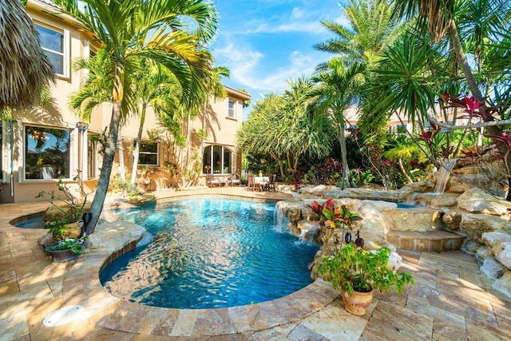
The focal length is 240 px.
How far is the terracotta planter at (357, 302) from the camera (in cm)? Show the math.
Edge pixels: (340, 295), (373, 295)
Actual size ≈ 34.0 cm
Size in pixels = 373 - 340 = 33 px
Depth = focal length * actual size / size in pixels = 240 * 34.0 / 33 = 247.3 cm
